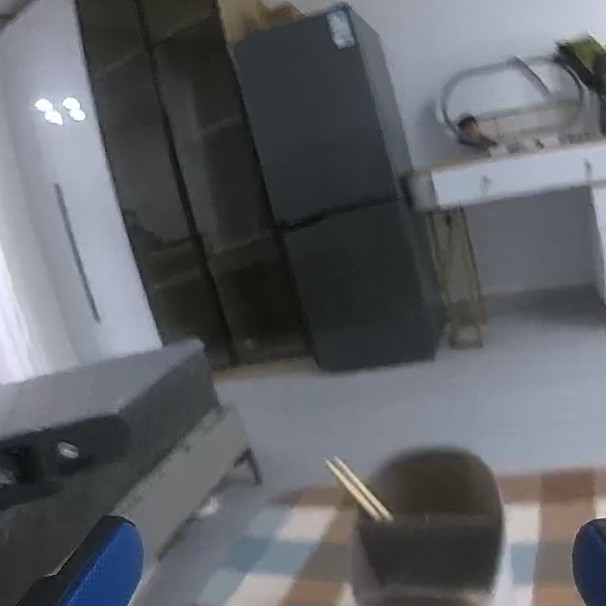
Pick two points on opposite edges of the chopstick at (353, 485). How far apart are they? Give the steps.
Physical size ≈ 6.2 cm
Opposite edges: (328, 459), (386, 520)
Size in pixels = sqrt((386 - 328)^2 + (520 - 459)^2) = 84 px
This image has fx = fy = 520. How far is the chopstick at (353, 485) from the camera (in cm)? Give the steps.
Depth = focal length * physical size / size in pixels = 520 * 6.2 / 84 = 38.4 cm
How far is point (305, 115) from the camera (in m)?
1.71
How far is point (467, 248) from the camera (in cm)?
221.8
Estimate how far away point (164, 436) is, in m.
1.12
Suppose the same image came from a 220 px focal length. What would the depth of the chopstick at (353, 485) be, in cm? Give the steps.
Depth = focal length * physical size / size in pixels = 220 * 6.2 / 84 = 16.2 cm
